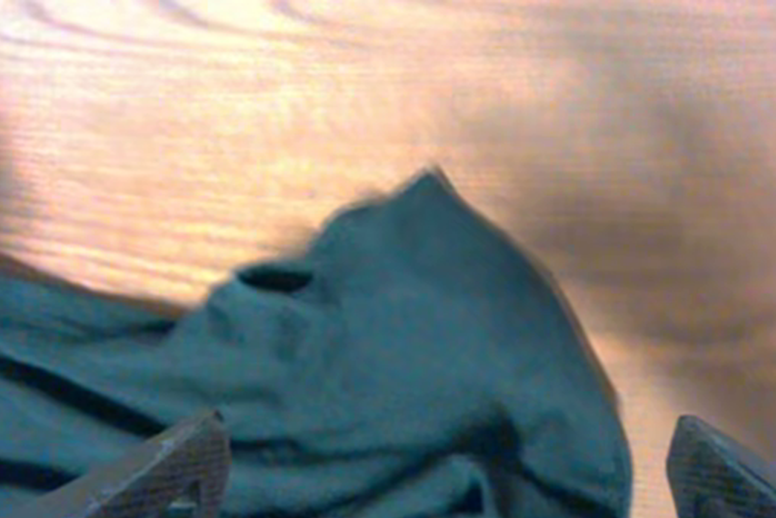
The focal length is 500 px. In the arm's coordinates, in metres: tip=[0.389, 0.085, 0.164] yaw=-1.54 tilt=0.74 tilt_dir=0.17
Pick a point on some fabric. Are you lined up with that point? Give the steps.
Fabric: pixel (382, 353)
Going straight down, the gripper lands at: (490, 437)
Offset right in the image ≈ -0.059 m
Offset up in the image ≈ 0.044 m
Image right, in the arm's axes = (cos(yaw), sin(yaw)) = (cos(-1.54), sin(-1.54)) = (0.031, -1.000)
Image up, in the arm's axes = (-sin(yaw), cos(yaw)) = (1.000, 0.031)
Move = offset right * image right + offset up * image up = -0.059 * (0.031, -1.000) + 0.044 * (1.000, 0.031) = (0.042, 0.060) m
Goal = tip + move = (0.389, 0.085) + (0.042, 0.060) = (0.431, 0.145) m
Distance to move = sqrt(0.042^2 + 0.060^2) = 0.073 m
Lined up (within 0.02 m)? 0.073 >= 0.02, so no
